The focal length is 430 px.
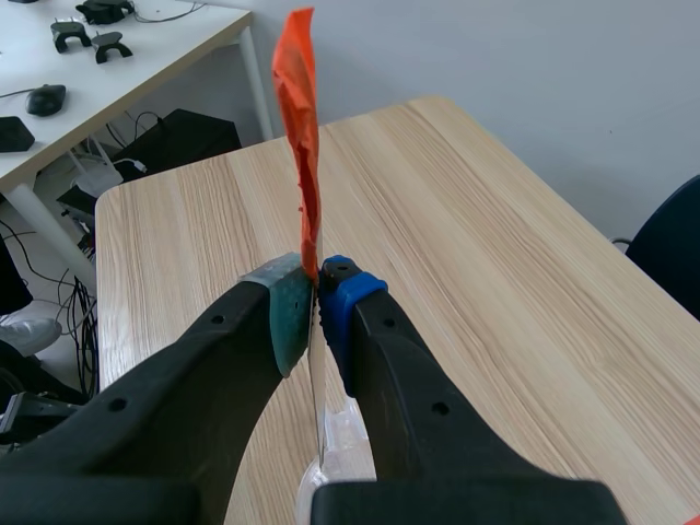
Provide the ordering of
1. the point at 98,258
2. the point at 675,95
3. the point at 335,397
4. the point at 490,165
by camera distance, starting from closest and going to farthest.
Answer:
1. the point at 335,397
2. the point at 98,258
3. the point at 490,165
4. the point at 675,95

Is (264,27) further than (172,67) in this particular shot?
Yes

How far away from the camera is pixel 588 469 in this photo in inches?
14.44

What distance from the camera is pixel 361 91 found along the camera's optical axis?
1.143 m

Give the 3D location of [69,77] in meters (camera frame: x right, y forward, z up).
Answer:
(-0.613, 0.899, 0.391)

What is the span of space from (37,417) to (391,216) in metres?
0.430

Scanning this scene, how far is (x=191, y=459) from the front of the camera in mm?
73

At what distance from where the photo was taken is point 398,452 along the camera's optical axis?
6.7 centimetres

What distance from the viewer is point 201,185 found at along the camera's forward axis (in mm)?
640

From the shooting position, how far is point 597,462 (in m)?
0.370

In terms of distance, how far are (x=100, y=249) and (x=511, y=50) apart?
838 millimetres

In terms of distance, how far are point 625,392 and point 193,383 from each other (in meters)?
0.454

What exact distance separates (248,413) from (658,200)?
42.78 inches

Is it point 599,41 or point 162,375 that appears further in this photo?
point 599,41

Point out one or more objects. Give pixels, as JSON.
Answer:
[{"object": "orange strip", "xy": [301, 143]}]

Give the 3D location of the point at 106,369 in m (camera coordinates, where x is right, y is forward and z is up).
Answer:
(-0.269, 0.455, -0.117)

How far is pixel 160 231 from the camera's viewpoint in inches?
22.97

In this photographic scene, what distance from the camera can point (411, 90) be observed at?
41.73 inches
